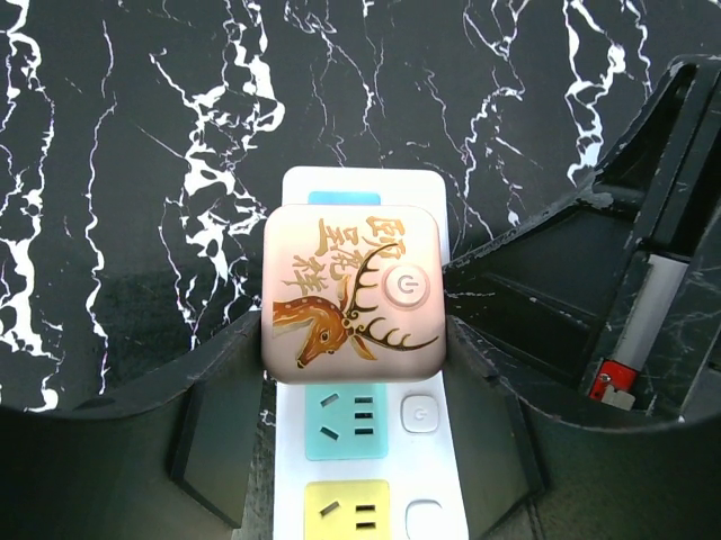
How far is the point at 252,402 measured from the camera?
126 millimetres

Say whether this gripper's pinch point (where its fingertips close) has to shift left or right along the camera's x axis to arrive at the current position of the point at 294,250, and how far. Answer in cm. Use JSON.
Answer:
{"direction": "left", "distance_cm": 1.9}

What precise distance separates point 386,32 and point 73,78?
18.9cm

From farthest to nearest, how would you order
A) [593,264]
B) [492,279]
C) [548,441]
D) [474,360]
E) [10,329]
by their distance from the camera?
[10,329], [492,279], [593,264], [474,360], [548,441]

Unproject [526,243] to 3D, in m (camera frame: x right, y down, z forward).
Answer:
(0.057, -0.011, 0.153)

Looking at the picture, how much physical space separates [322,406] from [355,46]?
0.699 feet

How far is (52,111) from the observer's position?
0.249 metres

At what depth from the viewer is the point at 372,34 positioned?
270 millimetres

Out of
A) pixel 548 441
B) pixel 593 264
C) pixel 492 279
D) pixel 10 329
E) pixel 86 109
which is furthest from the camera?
pixel 86 109

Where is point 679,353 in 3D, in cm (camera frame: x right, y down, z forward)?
(7.4, 1.9, 10.1)

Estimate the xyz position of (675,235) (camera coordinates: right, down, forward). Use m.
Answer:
(0.080, -0.010, 0.111)

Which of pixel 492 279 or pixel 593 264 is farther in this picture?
pixel 492 279

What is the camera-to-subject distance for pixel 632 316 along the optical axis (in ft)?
0.359

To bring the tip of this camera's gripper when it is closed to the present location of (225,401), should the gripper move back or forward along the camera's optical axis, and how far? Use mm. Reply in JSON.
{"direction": "back", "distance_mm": 49}

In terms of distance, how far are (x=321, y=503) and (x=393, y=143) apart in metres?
0.187

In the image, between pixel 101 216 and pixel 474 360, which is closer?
pixel 474 360

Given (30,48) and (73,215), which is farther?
(30,48)

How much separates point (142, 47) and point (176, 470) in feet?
0.898

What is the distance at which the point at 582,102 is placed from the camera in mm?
263

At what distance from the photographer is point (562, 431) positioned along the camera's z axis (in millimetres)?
63

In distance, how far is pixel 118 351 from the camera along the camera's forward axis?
0.217 m

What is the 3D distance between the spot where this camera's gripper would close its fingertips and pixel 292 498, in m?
0.081

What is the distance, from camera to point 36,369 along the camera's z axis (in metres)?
0.214

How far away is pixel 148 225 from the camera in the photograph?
0.234m

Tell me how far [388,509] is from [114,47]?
29.5 centimetres

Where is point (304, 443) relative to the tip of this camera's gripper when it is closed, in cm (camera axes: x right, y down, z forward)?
(-2.2, 5.0, 3.0)

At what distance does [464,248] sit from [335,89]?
12.1cm
